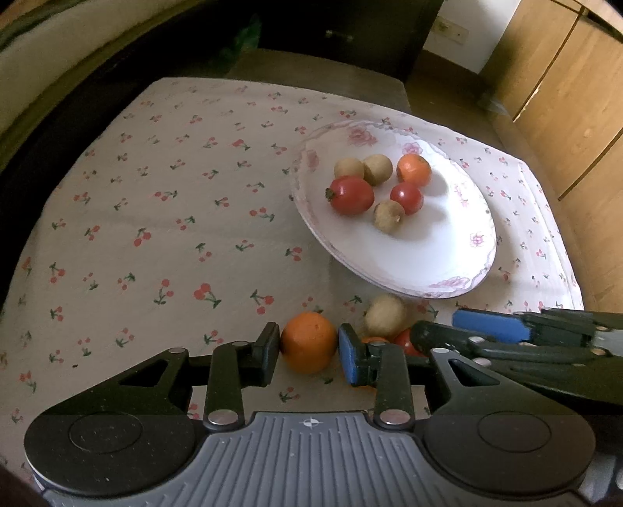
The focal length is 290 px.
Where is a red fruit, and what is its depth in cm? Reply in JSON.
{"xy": [349, 194], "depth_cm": 21.1}
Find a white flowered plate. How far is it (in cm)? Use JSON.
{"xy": [442, 252], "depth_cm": 23.2}
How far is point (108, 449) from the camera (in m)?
0.040
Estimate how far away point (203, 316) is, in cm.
17.6
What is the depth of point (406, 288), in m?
0.181
